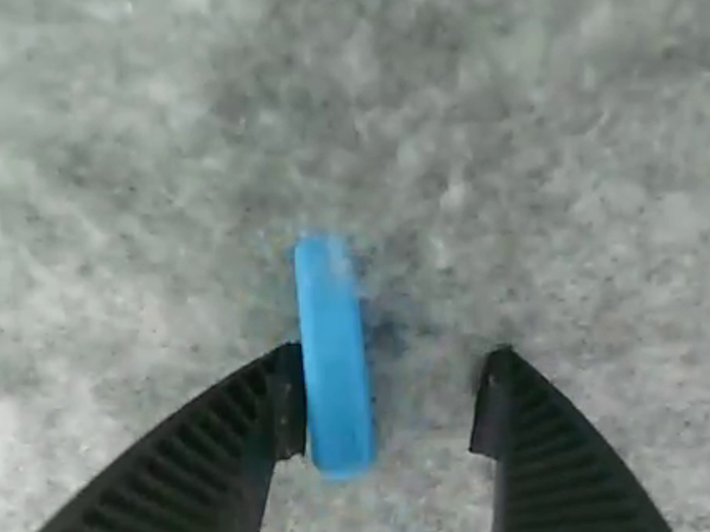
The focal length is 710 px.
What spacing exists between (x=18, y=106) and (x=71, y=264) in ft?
0.084

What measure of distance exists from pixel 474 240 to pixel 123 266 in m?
0.055

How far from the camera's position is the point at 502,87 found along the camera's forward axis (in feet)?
0.319

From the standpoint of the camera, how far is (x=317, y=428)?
113 millimetres

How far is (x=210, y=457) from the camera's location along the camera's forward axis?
0.325 feet

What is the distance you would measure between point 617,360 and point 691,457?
0.99 inches

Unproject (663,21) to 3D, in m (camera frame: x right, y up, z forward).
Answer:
(0.039, 0.031, 0.092)

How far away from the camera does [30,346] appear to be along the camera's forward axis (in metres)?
0.122

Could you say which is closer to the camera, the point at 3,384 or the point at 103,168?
the point at 103,168

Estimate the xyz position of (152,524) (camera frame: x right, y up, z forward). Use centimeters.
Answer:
(-2.5, -3.1, 8.7)

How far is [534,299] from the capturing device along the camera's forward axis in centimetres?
11.3

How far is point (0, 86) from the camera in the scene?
10.0 centimetres

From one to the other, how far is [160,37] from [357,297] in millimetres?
48

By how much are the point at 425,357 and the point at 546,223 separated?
0.098ft

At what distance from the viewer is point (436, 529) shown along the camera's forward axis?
0.137 metres

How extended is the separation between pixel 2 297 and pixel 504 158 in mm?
83

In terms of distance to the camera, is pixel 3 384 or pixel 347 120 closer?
pixel 347 120

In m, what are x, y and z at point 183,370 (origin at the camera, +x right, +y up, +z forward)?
(-0.029, -0.018, 0.122)

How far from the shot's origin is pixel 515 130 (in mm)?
100

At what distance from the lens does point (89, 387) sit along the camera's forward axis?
4.92 inches
